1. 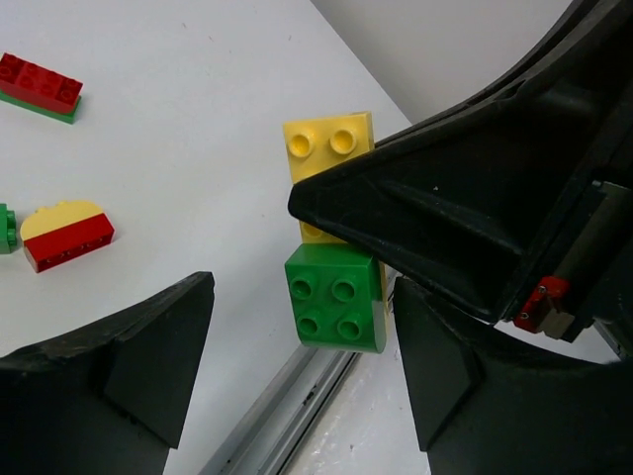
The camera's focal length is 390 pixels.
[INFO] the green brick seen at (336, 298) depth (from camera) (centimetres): 13.5
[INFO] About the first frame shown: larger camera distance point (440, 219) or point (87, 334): point (440, 219)
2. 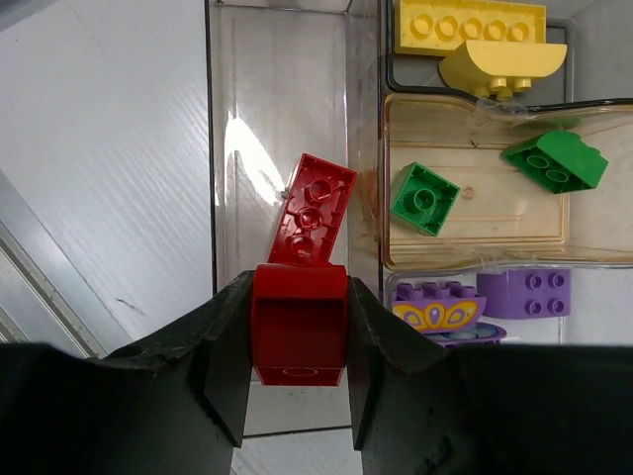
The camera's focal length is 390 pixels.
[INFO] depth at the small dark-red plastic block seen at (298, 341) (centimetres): 12.7
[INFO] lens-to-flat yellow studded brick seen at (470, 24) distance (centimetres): 23.0
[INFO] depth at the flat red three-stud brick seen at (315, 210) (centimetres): 20.9
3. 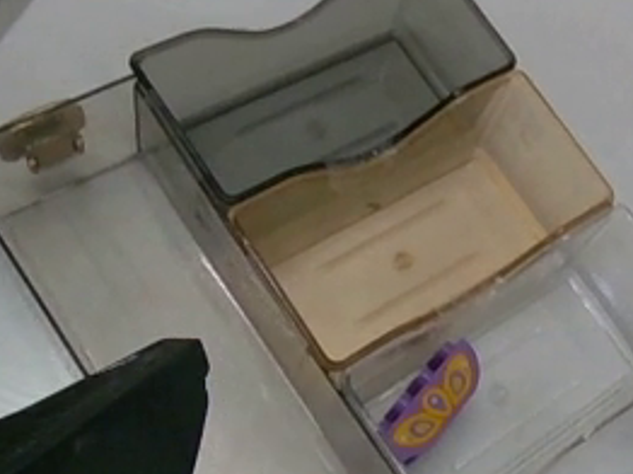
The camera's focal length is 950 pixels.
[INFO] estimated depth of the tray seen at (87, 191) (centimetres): 46.1
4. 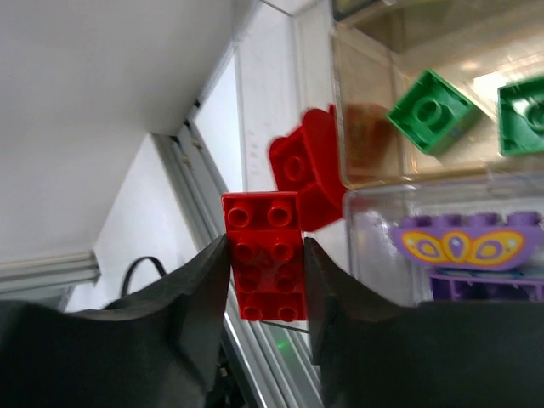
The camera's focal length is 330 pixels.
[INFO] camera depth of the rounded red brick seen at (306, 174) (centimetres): 17.3
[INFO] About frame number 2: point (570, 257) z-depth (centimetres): 21.7
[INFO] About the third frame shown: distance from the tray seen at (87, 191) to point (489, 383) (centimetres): 20.6
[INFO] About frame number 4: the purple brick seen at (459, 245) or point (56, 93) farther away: point (56, 93)
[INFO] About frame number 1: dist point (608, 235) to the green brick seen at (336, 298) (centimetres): 8.0
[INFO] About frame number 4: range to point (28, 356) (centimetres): 3.4
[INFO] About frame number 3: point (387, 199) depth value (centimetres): 47.7
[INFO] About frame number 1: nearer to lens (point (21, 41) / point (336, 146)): point (336, 146)
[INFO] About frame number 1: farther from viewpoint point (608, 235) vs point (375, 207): point (375, 207)
